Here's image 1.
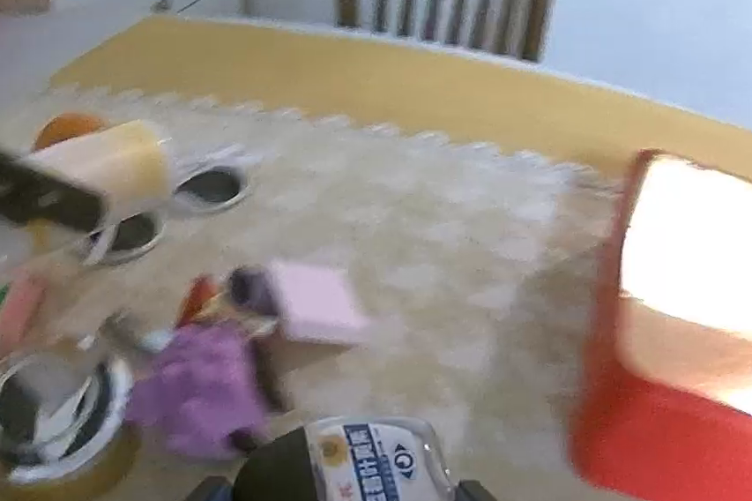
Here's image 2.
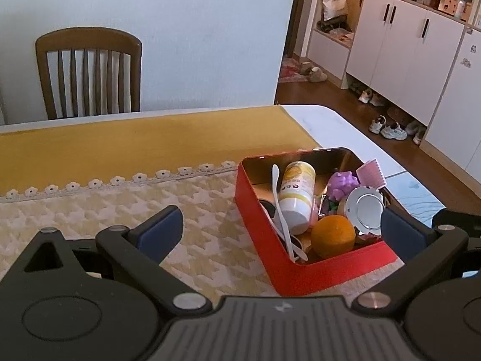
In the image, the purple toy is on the right.
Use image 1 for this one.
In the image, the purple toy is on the left.
